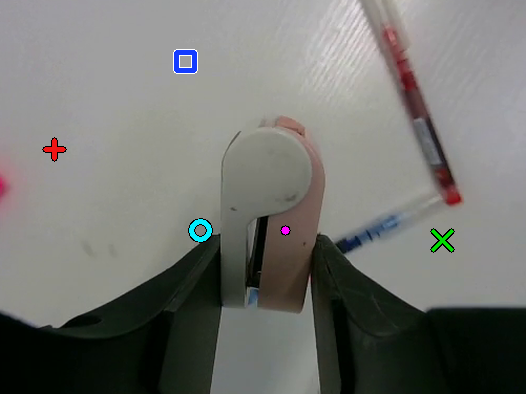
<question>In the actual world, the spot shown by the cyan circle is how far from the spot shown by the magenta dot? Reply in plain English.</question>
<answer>They're about 147 mm apart.</answer>
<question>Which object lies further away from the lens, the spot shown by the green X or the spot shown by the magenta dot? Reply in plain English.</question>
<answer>The spot shown by the green X lies farther out.</answer>
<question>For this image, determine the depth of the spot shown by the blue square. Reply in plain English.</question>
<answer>The spot shown by the blue square sits about 249 mm away.</answer>
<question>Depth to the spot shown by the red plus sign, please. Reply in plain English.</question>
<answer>Somewhere near 266 mm.</answer>
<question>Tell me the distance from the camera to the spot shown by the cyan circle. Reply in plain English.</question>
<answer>Maybe 268 mm.</answer>
